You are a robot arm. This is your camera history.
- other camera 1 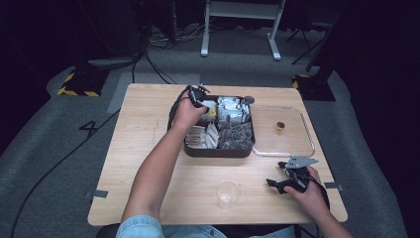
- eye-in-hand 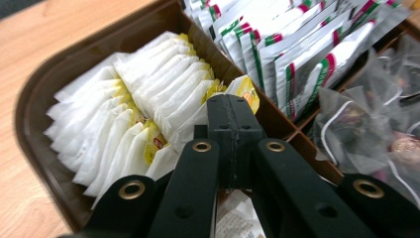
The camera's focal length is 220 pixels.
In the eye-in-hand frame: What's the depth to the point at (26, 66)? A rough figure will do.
~190 millimetres
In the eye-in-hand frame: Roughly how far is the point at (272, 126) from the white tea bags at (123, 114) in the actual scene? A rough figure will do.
~102 millimetres
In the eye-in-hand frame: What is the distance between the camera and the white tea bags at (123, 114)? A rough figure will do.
~143 millimetres
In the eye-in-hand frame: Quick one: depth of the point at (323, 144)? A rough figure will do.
~122 millimetres
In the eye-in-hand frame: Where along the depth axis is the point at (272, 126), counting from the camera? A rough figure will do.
~150 millimetres
